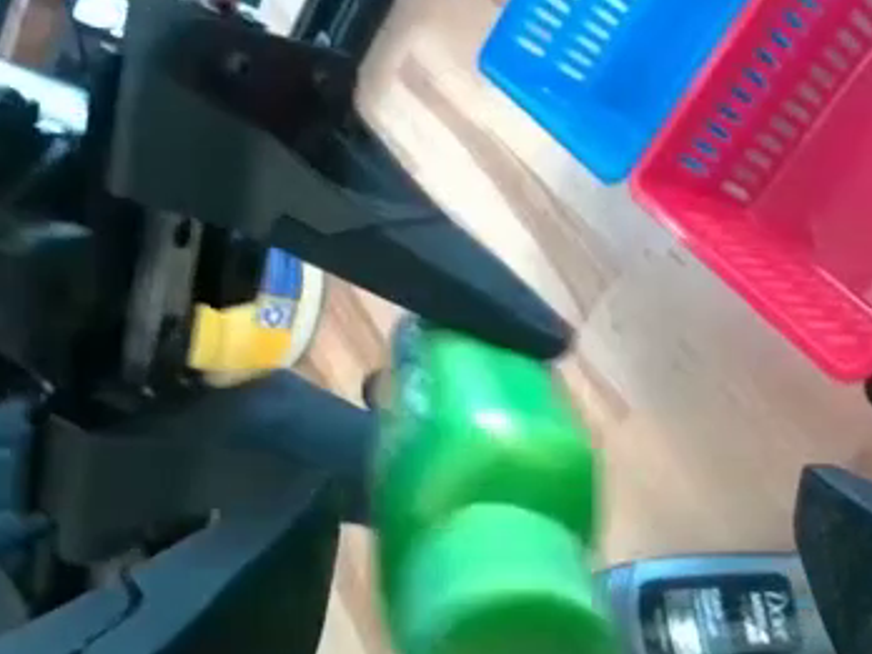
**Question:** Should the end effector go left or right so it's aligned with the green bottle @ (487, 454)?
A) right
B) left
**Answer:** B

